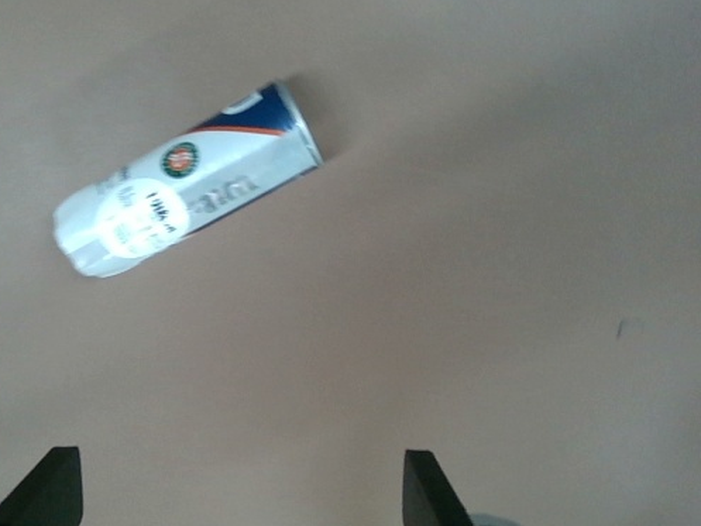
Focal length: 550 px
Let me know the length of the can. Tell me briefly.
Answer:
close to 21.0 centimeters
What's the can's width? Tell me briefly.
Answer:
Roughly 6.7 centimeters.
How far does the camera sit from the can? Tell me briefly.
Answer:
It's 41.0 centimeters away.
